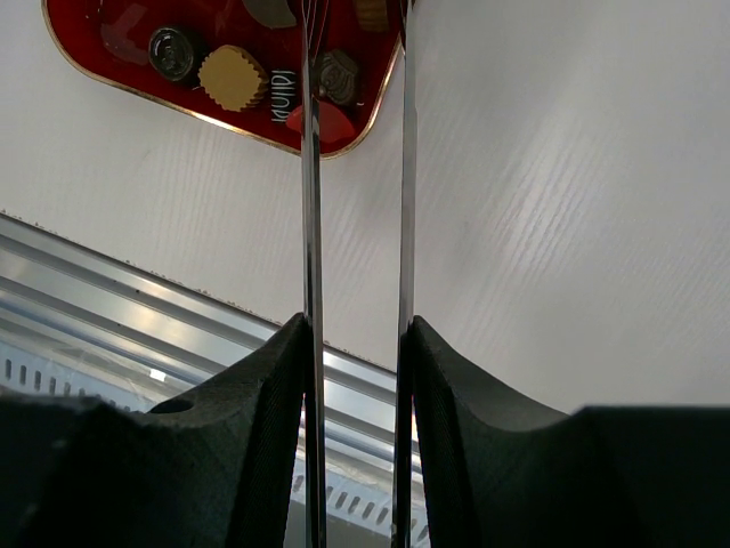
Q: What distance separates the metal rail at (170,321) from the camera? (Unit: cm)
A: 28.3
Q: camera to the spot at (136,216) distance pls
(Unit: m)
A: 0.261
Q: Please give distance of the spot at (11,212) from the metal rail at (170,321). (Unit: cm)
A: 11.5
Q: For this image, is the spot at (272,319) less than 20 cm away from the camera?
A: no
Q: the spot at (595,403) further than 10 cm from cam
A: yes
